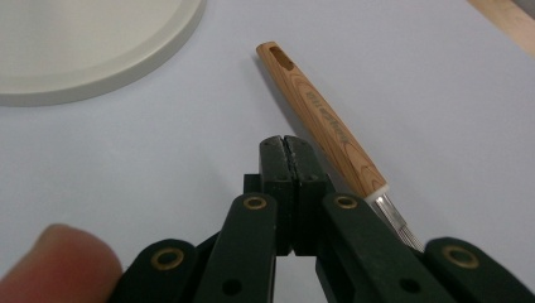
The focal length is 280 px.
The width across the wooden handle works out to 18 millimetres.
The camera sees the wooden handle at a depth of 156 millimetres.
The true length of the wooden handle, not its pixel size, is 120 millimetres.
